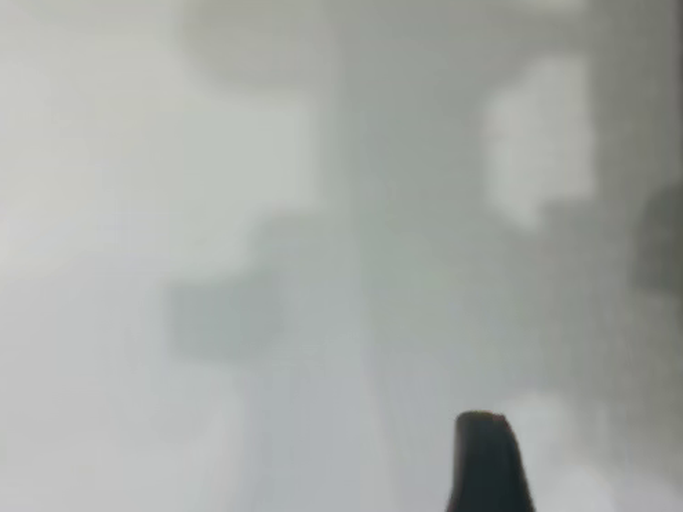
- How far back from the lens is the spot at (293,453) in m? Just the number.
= 0.263
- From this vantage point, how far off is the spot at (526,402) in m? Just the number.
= 0.258
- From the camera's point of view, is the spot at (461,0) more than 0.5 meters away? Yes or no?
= No.
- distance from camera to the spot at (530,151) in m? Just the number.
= 0.245
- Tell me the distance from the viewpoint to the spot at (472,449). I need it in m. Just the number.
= 0.110
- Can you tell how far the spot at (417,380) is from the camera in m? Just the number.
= 0.258
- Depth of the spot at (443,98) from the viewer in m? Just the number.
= 0.243
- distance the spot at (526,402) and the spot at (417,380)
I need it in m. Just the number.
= 0.034
